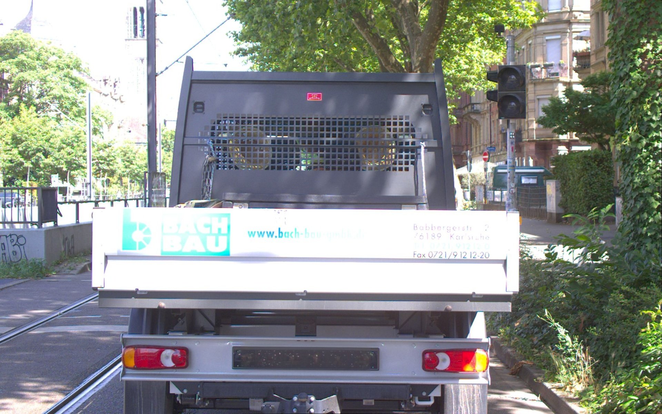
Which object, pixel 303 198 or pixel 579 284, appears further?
pixel 579 284

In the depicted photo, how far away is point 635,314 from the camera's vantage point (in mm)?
8917

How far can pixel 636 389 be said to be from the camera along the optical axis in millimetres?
6918

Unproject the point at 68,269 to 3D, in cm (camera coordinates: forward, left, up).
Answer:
(2062, 454, -115)

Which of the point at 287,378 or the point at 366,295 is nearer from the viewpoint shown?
the point at 366,295

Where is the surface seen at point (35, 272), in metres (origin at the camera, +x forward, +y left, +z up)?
(19.26, 4.78, -1.13)

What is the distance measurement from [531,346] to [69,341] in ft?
14.9

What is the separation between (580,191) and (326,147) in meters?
33.3

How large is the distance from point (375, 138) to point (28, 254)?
13.5 m

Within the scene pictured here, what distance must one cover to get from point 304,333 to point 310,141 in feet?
5.54

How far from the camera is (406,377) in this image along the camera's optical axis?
617 cm

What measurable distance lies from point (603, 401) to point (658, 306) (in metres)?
0.84

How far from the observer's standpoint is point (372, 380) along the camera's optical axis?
20.2 ft

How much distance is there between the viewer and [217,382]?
244 inches

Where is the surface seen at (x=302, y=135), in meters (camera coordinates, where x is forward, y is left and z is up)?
(8.02, 0.18, 0.45)

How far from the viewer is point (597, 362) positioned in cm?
865

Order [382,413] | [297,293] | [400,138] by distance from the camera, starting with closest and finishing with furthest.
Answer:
1. [297,293]
2. [382,413]
3. [400,138]

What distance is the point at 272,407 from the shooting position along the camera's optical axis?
701 centimetres

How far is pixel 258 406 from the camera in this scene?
22.8 ft

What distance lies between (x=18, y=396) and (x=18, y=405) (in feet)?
1.33

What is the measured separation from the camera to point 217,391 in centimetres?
608

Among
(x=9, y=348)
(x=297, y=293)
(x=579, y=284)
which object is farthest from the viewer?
(x=9, y=348)

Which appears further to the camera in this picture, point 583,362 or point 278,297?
point 583,362
